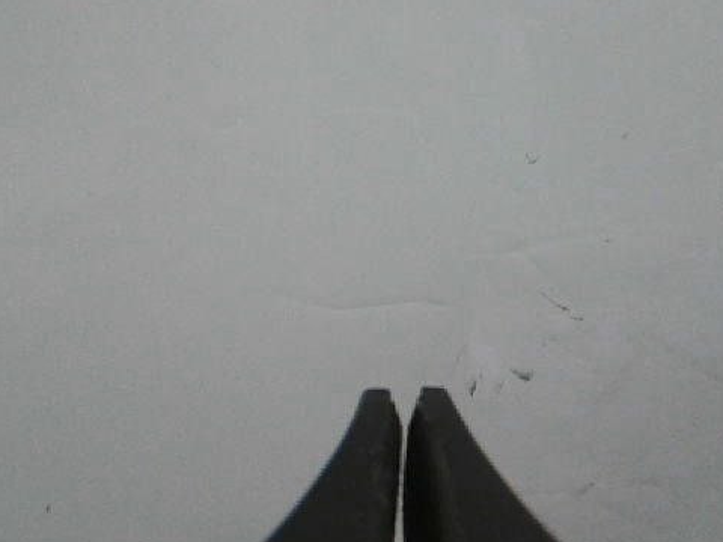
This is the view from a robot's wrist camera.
> From where this photo was taken, how far away is pixel (x=601, y=342)? Answer in centimeters.
25.1 centimeters
> Length of the straight line joining pixel (x=274, y=145) and pixel (x=85, y=199)? Answer in centimeters.
6.6 centimeters
> Estimate how far from the lens pixel (x=85, y=199) is. Answer in centimeters.
25.5 centimeters
